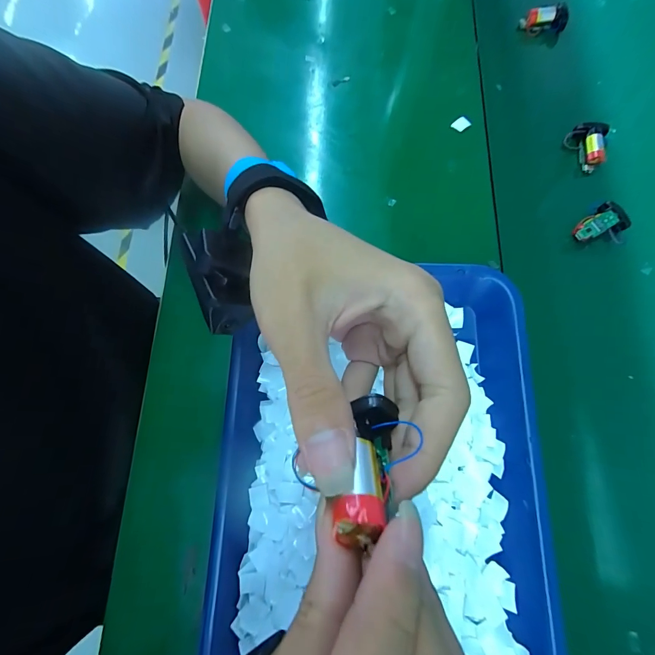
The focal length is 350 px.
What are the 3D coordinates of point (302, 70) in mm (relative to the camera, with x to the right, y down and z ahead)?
(-31, -313, 428)

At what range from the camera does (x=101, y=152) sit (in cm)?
24.9

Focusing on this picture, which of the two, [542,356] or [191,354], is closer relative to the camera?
[191,354]

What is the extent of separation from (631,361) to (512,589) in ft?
1.891

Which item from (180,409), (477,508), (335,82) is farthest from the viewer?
(335,82)

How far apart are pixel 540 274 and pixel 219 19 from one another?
66.2 cm

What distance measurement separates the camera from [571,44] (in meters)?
0.443

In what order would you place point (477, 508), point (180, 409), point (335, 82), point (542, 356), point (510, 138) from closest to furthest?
point (477, 508), point (180, 409), point (335, 82), point (510, 138), point (542, 356)

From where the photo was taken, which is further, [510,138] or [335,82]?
[510,138]

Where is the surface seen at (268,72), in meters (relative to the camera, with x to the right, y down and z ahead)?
(-0.073, -0.312, 0.430)

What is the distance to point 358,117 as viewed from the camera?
421 millimetres

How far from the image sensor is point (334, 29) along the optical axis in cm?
45.4

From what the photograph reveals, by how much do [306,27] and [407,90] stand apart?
163 millimetres

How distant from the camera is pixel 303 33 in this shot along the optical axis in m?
0.450

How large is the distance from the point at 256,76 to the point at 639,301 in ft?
2.329

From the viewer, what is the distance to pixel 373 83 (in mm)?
427

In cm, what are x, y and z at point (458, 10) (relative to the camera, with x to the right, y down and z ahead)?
(16.8, -40.7, 45.1)

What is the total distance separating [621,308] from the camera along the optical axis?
2.079 ft

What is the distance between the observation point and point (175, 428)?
348mm

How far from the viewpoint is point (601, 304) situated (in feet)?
2.129

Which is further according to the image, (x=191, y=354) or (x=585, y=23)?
(x=585, y=23)

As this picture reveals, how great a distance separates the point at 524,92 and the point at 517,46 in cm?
5.8

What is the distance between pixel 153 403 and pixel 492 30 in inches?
23.92
